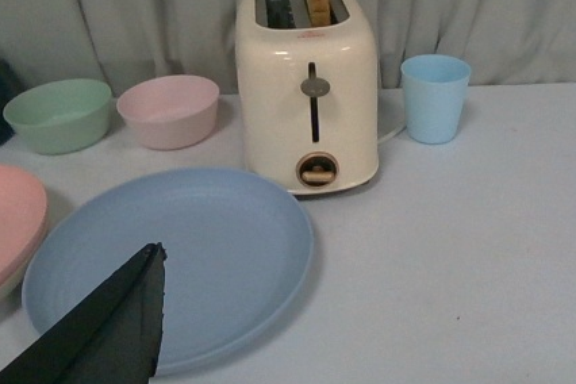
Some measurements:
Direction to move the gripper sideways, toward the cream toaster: left.
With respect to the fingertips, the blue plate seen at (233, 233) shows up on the left side of the frame.
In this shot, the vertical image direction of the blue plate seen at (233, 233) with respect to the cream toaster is down.
